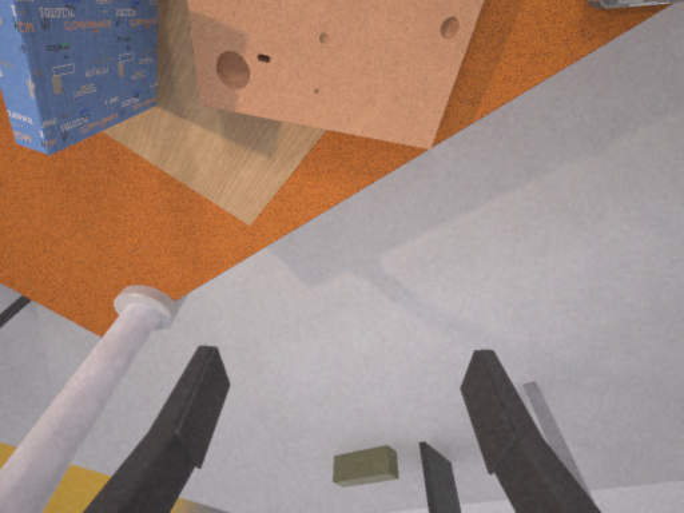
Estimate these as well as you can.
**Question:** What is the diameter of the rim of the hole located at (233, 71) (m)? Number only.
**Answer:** 0.03

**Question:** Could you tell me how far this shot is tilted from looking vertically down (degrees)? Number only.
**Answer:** 39

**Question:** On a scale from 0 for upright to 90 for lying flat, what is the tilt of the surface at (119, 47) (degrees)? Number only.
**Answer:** 0

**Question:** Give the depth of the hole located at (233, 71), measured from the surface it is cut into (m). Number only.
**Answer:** 0.01

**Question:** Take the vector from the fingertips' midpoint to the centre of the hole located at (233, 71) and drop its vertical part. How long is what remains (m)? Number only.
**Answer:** 0.12

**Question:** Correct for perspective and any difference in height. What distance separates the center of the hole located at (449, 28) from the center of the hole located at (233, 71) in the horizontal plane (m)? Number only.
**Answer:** 0.17

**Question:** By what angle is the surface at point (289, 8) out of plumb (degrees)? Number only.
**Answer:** 90

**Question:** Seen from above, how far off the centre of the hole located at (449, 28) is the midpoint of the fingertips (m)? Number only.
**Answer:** 0.12

